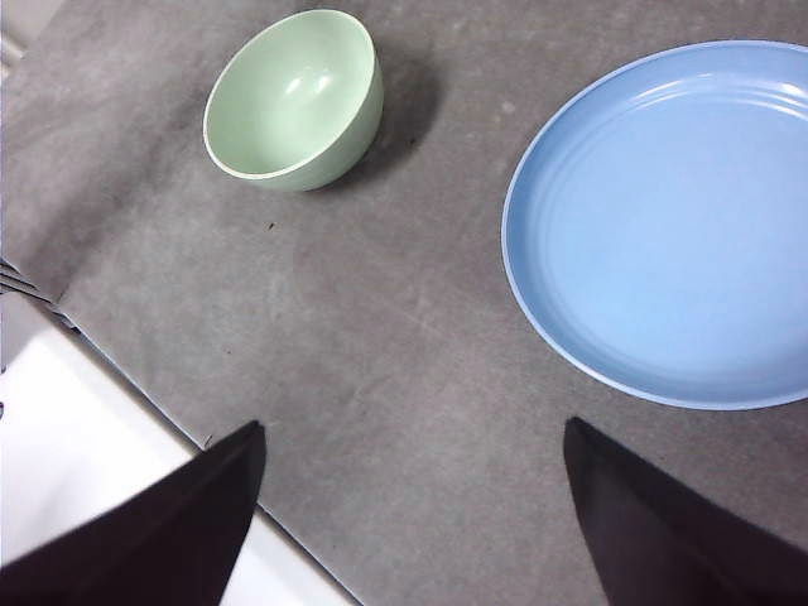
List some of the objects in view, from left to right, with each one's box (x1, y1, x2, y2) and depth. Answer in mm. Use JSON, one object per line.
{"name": "light green bowl", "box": [203, 10, 384, 191], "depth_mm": 452}
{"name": "blue plate", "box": [502, 42, 808, 409], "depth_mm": 313}

